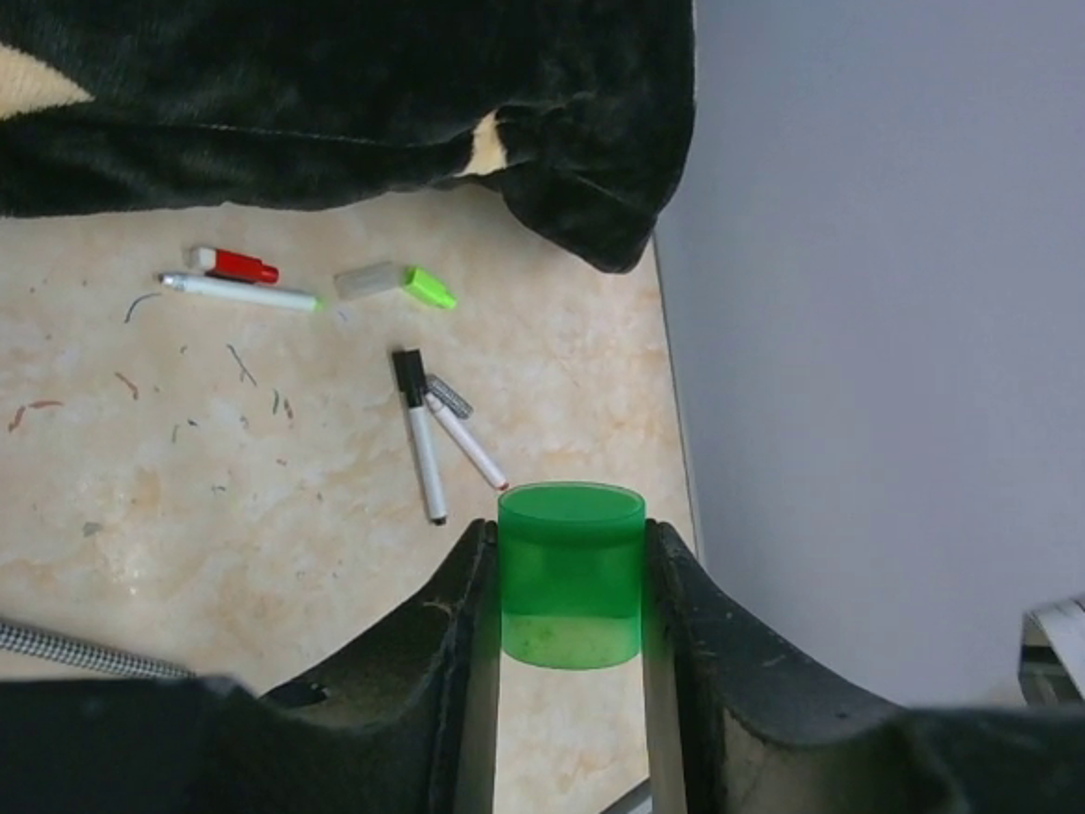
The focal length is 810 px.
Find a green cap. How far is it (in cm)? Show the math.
Position in the image: (569, 569)
Edge pixels: (572, 482), (572, 669)
Apparent size = 669 − 482 = 187 px
Actual size ≈ 3.2 cm
Depth = focal length × actual size / apparent size = 810 × 3.2 / 187 = 13.9 cm
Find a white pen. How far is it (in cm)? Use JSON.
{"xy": [238, 294], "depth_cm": 39.7}
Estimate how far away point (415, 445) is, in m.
0.477
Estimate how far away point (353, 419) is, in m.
0.448
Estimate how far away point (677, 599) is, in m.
0.099
